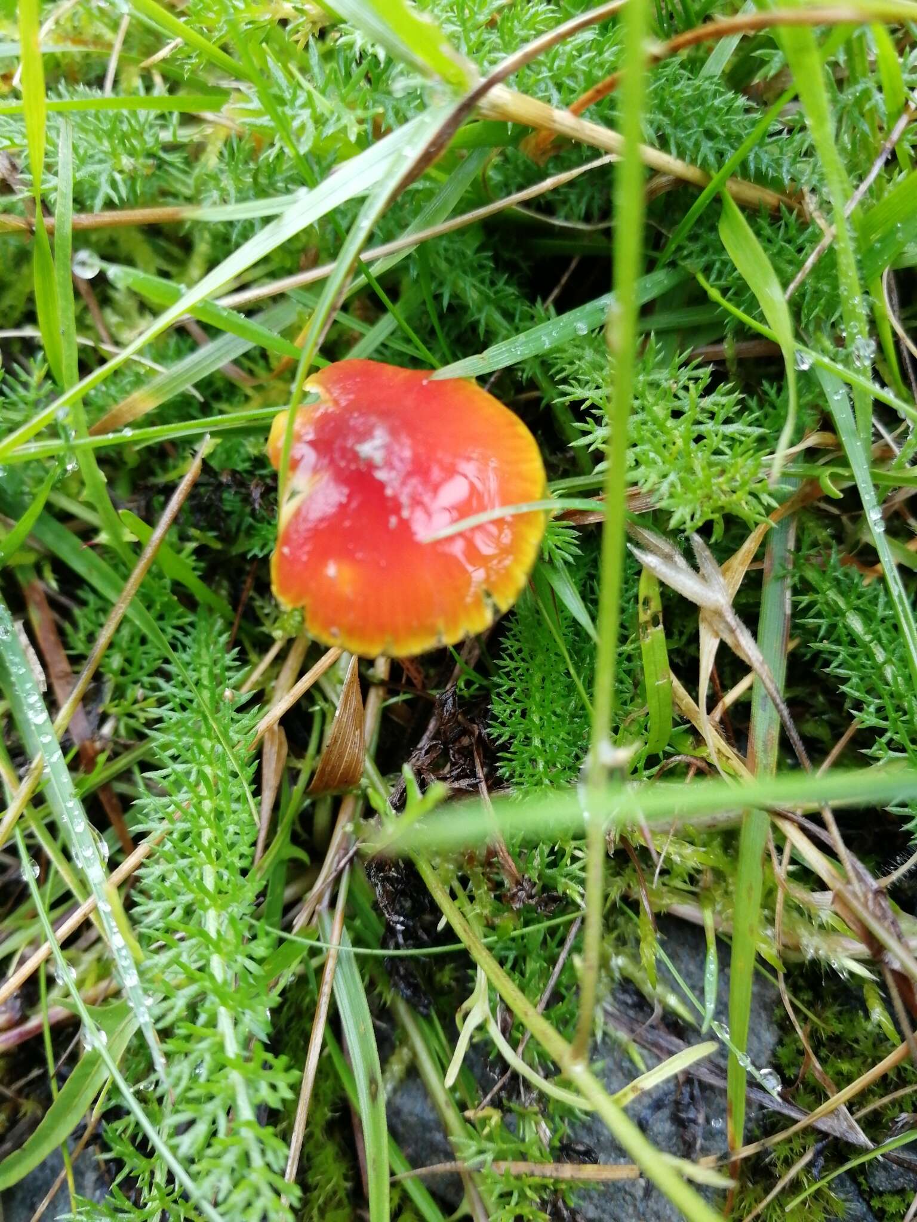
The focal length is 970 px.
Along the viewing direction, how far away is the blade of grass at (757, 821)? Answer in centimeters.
10.5 cm
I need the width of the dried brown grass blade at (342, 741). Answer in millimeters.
4 mm
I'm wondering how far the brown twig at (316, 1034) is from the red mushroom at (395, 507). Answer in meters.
0.059 m
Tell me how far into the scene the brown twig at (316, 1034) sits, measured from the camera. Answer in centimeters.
10.7 cm
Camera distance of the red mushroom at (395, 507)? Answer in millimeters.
93 mm
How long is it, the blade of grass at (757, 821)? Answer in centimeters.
9.1 cm
